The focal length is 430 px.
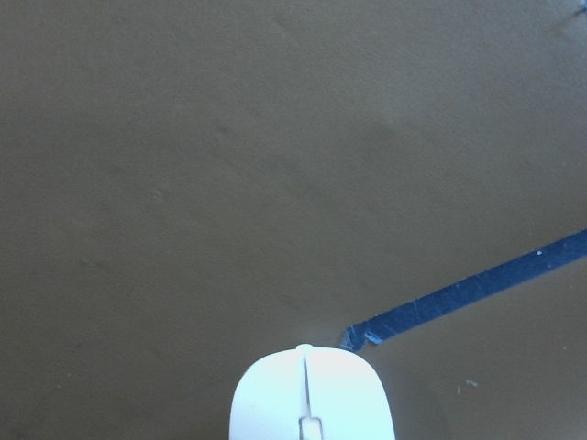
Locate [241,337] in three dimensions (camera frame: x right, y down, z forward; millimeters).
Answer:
(-20, 44, 164)

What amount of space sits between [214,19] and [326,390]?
0.136 m

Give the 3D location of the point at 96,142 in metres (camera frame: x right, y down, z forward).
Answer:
(-0.073, -0.030, 0.158)

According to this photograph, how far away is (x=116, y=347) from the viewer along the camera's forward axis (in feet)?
0.535

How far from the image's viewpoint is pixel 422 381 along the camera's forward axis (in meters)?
0.166

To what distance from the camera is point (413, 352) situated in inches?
6.50

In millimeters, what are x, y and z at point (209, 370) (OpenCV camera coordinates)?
(-32, 57, 164)

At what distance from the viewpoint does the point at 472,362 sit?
16.6cm

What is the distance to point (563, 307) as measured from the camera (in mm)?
165

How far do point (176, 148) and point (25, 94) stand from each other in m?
0.059

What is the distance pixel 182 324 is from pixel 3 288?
6.9 cm

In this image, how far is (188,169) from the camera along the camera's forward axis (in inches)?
6.26

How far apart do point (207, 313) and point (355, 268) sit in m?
0.059

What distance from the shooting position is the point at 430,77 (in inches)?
6.22

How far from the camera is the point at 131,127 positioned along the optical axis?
158 millimetres

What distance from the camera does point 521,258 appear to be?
16.3cm

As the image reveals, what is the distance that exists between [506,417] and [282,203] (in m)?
0.122

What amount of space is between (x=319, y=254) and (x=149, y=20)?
0.106 metres
